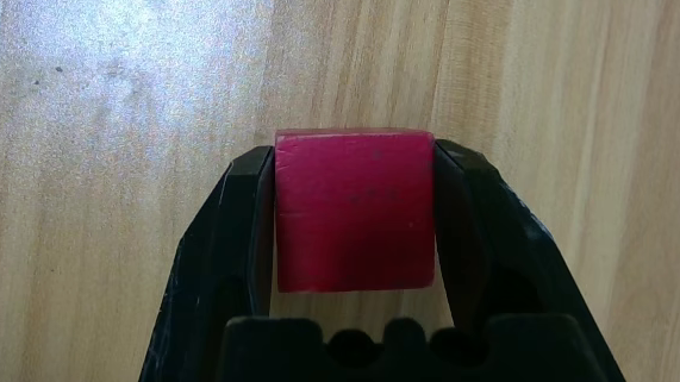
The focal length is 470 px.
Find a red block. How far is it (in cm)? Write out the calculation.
Position in the image: (354, 210)
Opposite edges: (354, 133), (356, 291)
Size in the image = √((356 - 354)² + (291 - 133)²) = 158 px
Physical size ≈ 3.9 cm
Depth = focal length · physical size / size in the image = 470 · 3.9 / 158 = 11.6 cm
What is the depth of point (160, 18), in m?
0.140
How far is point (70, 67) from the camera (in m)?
0.137
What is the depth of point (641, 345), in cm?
16.2
